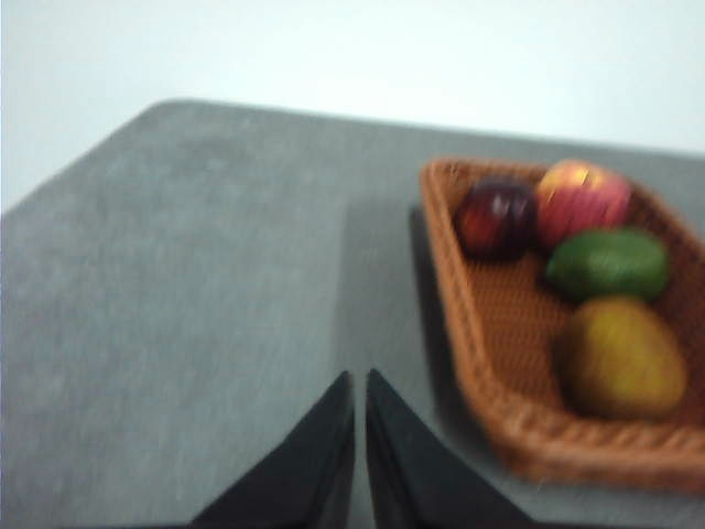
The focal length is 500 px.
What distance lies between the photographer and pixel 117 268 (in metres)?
0.361

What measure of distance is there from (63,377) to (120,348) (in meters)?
0.032

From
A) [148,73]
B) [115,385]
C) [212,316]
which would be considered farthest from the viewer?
[148,73]

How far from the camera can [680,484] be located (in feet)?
0.812

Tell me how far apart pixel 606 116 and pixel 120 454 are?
2.385 feet

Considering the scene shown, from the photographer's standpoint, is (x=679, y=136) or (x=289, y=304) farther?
(x=679, y=136)

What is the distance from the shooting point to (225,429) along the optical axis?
0.253 m

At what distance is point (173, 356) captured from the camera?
29.2cm

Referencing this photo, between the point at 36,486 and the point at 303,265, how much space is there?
0.217 m

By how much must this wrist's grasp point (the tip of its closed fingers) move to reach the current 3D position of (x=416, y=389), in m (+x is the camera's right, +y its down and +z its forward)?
(0.031, 0.042, 0.165)

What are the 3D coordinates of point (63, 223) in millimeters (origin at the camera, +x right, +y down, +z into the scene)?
(-241, -34, 406)

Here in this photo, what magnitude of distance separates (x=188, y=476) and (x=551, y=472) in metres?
0.170

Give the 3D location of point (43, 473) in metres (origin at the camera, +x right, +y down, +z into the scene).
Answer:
(-0.142, 0.093, 0.224)

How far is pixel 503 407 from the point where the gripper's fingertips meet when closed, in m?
0.105

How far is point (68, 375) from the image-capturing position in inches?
10.76

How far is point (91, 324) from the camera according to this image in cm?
30.9

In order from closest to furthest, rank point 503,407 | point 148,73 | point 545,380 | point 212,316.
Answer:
point 503,407, point 545,380, point 212,316, point 148,73

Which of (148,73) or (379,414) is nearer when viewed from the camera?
(379,414)

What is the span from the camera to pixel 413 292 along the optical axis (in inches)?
14.57

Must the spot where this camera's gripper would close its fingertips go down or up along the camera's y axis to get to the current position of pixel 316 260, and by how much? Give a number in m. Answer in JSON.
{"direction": "up", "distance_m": 0.033}

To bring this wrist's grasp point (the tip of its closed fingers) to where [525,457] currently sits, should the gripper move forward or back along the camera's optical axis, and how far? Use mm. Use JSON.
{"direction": "forward", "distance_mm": 110}

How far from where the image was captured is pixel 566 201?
0.376 m

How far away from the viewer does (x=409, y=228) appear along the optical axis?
45.5 centimetres

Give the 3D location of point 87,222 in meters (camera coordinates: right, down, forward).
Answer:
(-0.224, -0.035, 0.411)

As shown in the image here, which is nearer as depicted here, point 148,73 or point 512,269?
point 512,269

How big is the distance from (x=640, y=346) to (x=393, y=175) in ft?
1.147

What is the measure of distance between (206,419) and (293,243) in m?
0.187
